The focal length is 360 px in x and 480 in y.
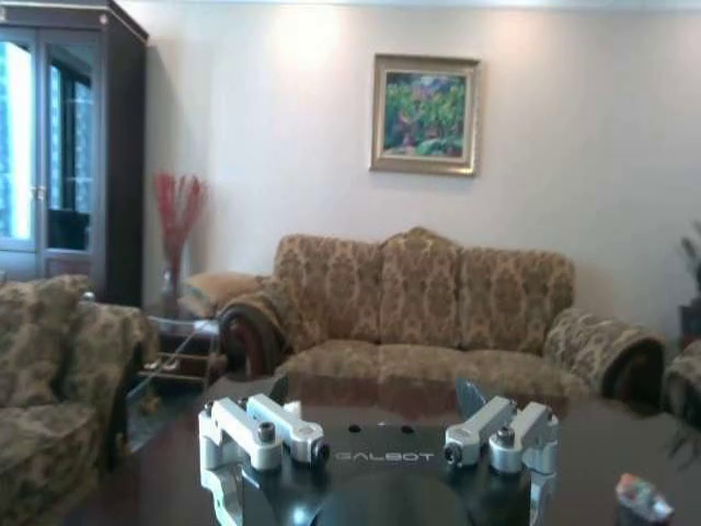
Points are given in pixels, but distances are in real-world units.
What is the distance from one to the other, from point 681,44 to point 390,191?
2.298 metres

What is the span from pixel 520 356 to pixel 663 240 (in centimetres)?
145.9

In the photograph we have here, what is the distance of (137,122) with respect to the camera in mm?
2765

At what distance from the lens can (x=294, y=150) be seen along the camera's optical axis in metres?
2.811

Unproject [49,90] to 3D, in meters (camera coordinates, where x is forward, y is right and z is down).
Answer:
(2.473, -2.129, -0.907)

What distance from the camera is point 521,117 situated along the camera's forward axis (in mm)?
2720

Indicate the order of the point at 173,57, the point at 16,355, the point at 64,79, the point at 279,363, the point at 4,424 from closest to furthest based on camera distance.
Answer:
the point at 4,424 < the point at 16,355 < the point at 279,363 < the point at 64,79 < the point at 173,57

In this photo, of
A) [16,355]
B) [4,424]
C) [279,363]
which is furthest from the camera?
[279,363]

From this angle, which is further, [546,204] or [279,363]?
[546,204]

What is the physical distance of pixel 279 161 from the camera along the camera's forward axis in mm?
2818

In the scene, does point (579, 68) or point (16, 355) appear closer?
point (16, 355)

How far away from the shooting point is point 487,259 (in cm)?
246.1

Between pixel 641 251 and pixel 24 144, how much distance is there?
14.904 feet

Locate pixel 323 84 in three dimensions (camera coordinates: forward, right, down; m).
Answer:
(2.791, -0.247, -1.056)

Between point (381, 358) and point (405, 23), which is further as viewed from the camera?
point (405, 23)

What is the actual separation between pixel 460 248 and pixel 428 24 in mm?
1331

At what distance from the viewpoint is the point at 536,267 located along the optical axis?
241.6 centimetres

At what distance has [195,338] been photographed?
200.6 cm

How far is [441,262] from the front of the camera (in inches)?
98.18

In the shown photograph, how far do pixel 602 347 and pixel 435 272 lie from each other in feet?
3.326

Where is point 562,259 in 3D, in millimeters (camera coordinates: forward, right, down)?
(2436, 1427, -26)

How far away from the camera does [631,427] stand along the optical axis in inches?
46.86

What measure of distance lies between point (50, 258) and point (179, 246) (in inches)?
33.02
